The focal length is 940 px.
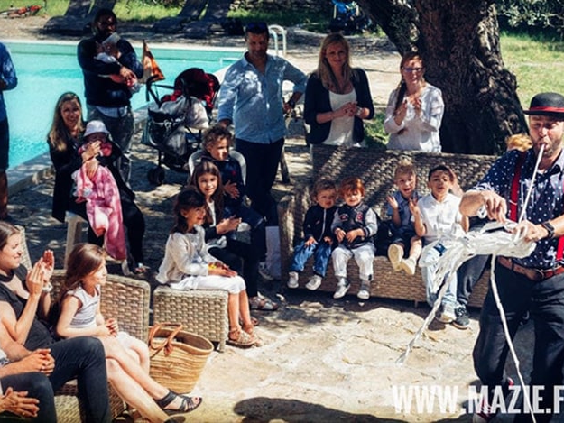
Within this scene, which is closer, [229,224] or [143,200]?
[229,224]

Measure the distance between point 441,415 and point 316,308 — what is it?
1742 millimetres

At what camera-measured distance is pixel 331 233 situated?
716 cm

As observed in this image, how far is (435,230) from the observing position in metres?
7.01

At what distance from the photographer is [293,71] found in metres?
8.44

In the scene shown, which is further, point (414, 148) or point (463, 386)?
point (414, 148)

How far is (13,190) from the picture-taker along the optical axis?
9.46 metres

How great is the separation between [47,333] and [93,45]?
13.4 feet

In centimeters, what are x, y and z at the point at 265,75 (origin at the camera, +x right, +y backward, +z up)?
(-14, -796, 115)

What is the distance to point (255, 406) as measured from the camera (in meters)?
5.63

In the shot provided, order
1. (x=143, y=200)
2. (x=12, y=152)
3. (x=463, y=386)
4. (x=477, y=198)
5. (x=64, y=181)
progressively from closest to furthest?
1. (x=477, y=198)
2. (x=463, y=386)
3. (x=64, y=181)
4. (x=143, y=200)
5. (x=12, y=152)

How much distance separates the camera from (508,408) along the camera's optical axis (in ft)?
18.1

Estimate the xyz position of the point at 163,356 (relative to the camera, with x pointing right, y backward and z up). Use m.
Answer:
(-0.71, -5.61, -0.87)

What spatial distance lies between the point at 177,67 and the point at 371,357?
14.1 metres

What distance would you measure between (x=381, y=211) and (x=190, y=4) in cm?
1858

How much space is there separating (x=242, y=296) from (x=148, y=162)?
4.82 meters

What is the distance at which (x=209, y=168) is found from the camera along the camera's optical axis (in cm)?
683

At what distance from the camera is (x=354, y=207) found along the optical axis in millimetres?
7195

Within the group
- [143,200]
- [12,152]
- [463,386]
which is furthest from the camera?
[12,152]

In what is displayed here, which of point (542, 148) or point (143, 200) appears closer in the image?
point (542, 148)

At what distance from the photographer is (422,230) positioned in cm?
703

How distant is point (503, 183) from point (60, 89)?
13861 mm

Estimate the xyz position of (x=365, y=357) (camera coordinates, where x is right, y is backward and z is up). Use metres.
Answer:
(0.56, -6.32, -0.98)
